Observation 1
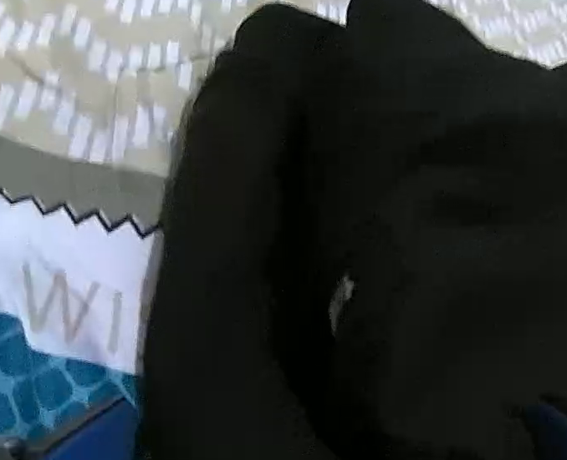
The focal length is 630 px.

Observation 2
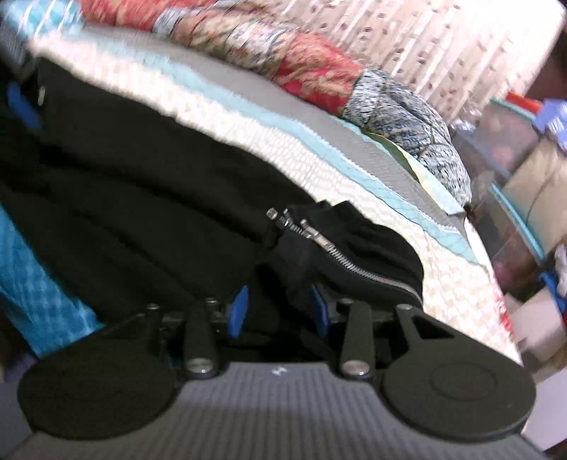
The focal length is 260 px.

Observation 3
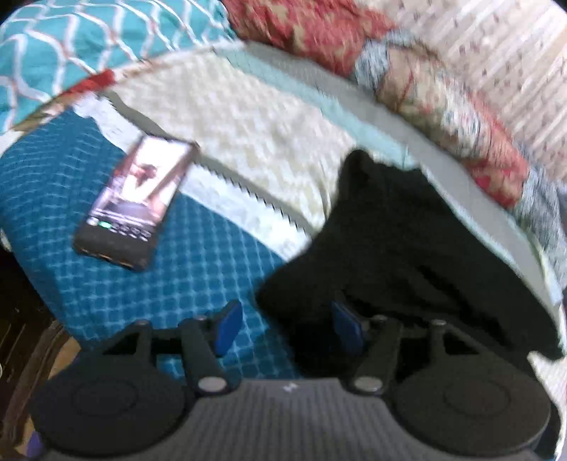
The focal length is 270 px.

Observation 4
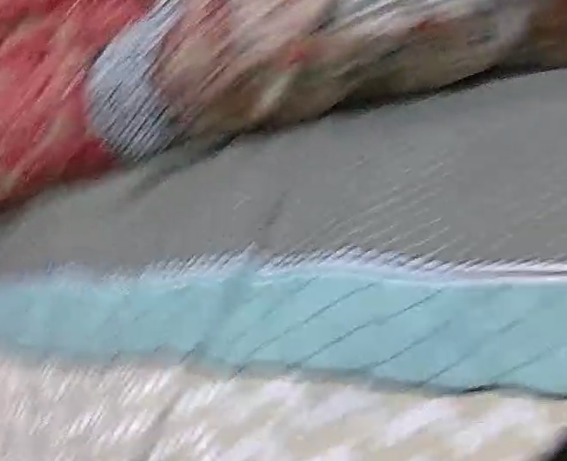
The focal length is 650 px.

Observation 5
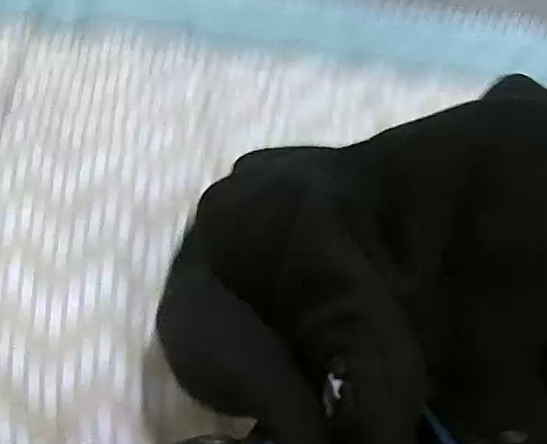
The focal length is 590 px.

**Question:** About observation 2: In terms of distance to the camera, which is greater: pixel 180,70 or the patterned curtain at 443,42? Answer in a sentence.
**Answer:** My answer is the patterned curtain at 443,42.

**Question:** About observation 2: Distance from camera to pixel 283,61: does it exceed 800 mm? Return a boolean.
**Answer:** false

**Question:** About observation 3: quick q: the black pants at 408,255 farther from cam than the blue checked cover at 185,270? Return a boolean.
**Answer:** true

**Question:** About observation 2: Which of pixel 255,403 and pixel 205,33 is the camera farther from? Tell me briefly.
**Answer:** Pixel 205,33, I'd say.

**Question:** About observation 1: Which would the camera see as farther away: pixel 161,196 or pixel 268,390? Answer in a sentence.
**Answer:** My answer is pixel 161,196.

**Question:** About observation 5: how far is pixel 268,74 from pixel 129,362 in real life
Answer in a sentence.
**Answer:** I'd say 194 mm.

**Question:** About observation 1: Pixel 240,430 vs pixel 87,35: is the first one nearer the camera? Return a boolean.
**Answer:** true

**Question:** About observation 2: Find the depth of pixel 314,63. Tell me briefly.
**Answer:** Looks like 600 mm.

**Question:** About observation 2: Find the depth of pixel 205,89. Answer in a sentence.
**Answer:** It's roughly 477 mm from the lens.

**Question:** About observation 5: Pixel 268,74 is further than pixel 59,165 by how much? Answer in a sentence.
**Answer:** Pixel 268,74 is 76 mm farther back.

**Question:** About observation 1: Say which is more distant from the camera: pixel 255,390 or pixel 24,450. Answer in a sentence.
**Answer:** Pixel 255,390 is more distant.

